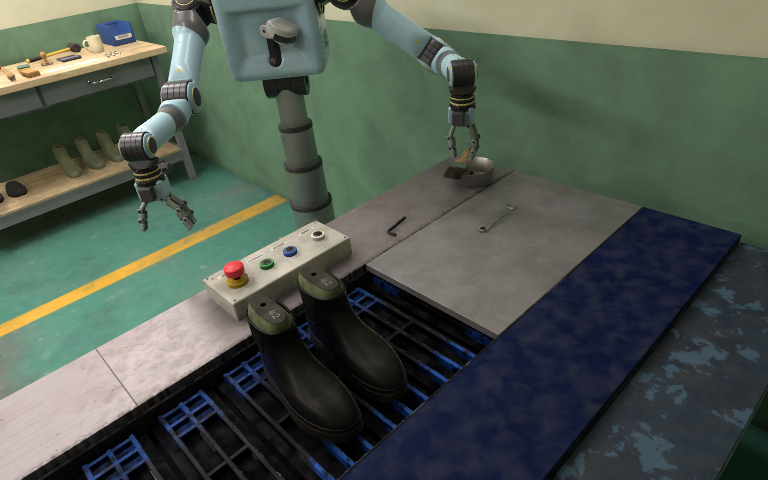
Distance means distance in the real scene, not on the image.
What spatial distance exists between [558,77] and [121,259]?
244.6 centimetres

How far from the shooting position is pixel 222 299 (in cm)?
122.9

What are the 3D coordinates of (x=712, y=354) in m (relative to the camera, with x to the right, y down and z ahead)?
(0.630, 0.220, 1.015)

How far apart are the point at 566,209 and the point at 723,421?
0.710m

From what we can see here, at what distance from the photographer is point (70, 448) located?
966mm

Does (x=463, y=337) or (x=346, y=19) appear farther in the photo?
(x=346, y=19)

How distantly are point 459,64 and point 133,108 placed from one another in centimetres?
327.1

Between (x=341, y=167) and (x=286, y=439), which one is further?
(x=341, y=167)

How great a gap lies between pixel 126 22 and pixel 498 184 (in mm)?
3020

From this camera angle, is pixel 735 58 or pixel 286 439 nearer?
pixel 286 439

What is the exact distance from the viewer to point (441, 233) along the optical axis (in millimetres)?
1445

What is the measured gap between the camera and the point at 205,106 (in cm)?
358.4

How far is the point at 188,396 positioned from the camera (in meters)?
1.102

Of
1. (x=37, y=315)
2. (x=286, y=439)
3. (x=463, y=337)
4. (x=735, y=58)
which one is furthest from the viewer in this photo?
(x=37, y=315)

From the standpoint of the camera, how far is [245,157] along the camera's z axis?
348.2 centimetres

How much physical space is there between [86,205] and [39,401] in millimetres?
2866

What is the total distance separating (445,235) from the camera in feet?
4.706

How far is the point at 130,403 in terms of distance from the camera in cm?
104.2

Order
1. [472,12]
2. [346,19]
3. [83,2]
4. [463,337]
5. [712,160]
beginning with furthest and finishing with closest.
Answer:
[83,2]
[346,19]
[472,12]
[712,160]
[463,337]

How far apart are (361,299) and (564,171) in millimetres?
871

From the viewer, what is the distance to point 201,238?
118.84 inches

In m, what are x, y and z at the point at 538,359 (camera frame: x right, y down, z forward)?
(0.299, 0.231, 1.025)

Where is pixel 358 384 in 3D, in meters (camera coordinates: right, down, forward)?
(-0.050, 0.283, 1.037)
